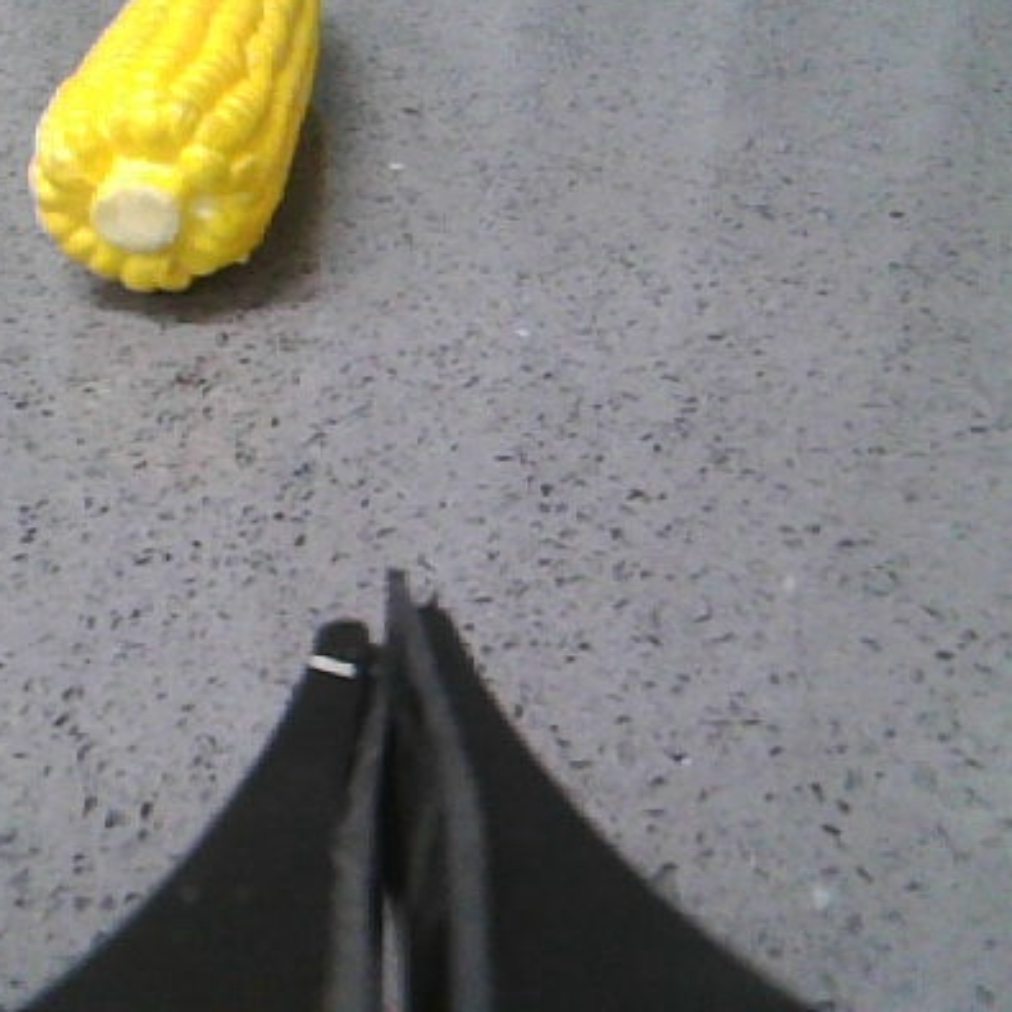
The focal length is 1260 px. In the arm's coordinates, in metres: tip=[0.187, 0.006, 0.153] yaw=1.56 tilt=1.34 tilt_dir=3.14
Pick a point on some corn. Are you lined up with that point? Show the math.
Corn: at (188, 98)
Spot straight below the gripper: (420, 1002)
Gap right in the picture ≈ -0.038 m
Gap up in the picture ≈ 0.148 m
Picture right, in the arm's axes = (cos(yaw), sin(yaw)) = (cos(1.56), sin(1.56)) = (0.011, 1.000)
Picture up, in the arm's axes = (-sin(yaw), cos(yaw)) = (-1.000, 0.011)
Move = gap right × picture right + gap up × picture up = -0.038 × (0.011, 1.000) + 0.148 × (-1.000, 0.011) = (-0.148, -0.036) m
Target = tip + move = (0.187, 0.006) + (-0.148, -0.036) = (0.039, -0.030) m
Distance to move = √((-0.148)² + (-0.036)²) = 0.152 m
Lined up (within 0.02 m)? 0.152 ≥ 0.02, so no
